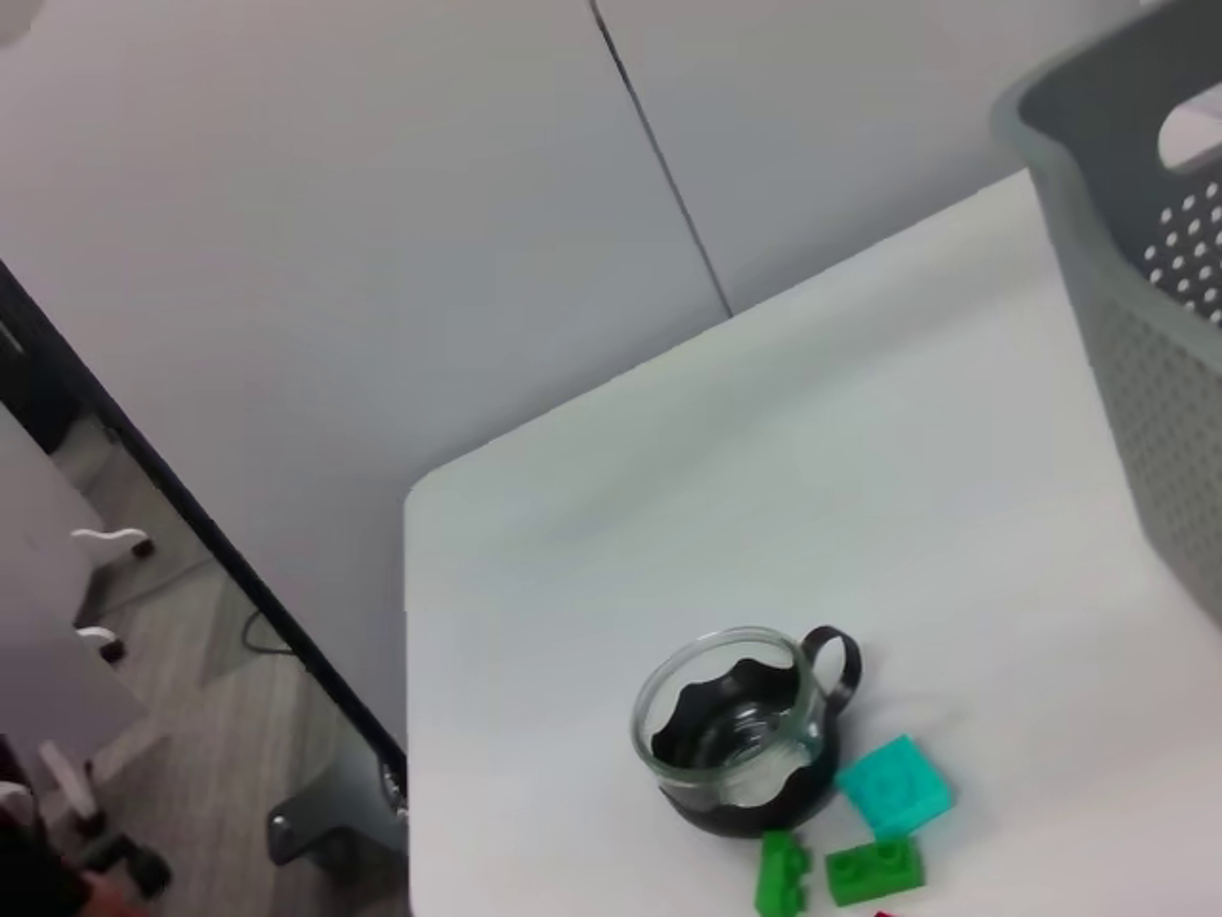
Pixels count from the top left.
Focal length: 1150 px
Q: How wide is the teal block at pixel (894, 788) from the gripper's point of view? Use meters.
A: About 0.032 m
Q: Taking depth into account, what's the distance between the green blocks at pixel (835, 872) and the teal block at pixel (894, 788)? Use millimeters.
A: About 39 mm
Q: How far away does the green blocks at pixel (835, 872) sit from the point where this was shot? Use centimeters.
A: About 40.0 cm
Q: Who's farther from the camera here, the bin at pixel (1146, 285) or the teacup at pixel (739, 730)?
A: The teacup
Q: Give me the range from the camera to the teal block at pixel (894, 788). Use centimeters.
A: About 42.0 cm
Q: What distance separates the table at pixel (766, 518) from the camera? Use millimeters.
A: About 599 mm
